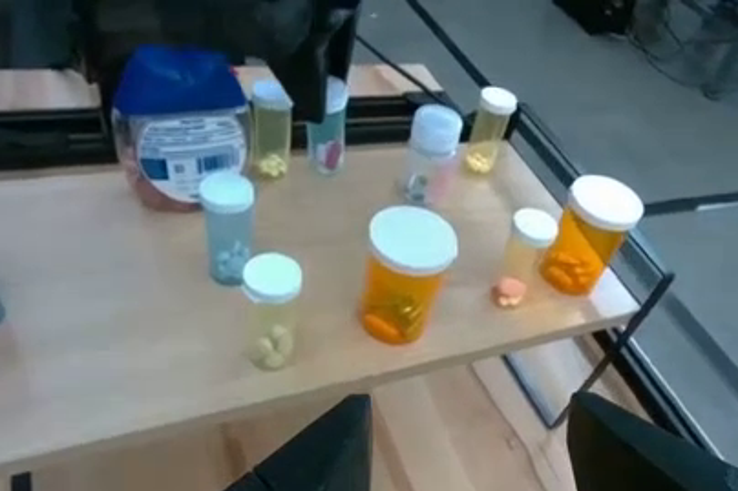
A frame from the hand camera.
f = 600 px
Is the small bottle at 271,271 to the left of the fingers?
Options: Yes | No
Yes
Assuming the fingertips can cover 10 centimeters in a straight line, is the white cap at 413,234 close enough for them to reach?
Options: Yes | No
No
